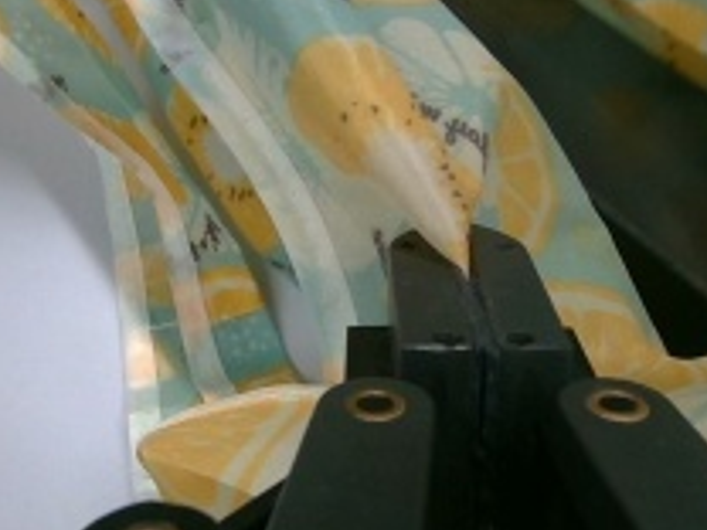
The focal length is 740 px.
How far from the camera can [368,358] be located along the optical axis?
0.091m

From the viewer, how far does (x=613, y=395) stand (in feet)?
0.236

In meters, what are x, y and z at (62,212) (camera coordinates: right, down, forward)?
(-0.079, -0.015, 0.206)

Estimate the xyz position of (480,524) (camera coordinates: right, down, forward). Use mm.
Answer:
(14, 29, 83)

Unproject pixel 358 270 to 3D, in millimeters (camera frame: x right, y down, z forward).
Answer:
(1, 1, 129)

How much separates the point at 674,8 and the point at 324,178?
0.124m

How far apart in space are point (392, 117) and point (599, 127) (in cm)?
9.3

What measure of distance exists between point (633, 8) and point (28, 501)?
0.195 meters

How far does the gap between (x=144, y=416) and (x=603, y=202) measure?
11.9cm

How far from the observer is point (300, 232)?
13.2cm

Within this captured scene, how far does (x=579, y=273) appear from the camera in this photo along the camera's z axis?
0.492ft

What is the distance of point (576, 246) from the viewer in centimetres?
15.5

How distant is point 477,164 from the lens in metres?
0.130

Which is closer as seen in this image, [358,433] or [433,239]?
[358,433]

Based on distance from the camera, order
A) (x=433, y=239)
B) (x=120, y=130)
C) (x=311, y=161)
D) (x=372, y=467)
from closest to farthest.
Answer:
(x=372, y=467) → (x=433, y=239) → (x=311, y=161) → (x=120, y=130)

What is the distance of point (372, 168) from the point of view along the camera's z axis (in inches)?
4.55

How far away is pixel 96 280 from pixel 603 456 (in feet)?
0.521

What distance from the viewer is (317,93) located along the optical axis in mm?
121

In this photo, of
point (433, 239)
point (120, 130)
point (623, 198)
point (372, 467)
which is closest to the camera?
point (372, 467)

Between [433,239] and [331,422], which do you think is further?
[433,239]

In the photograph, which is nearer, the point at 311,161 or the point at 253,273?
the point at 311,161

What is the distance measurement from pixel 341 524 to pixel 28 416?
14.1cm

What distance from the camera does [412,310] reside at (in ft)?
0.288
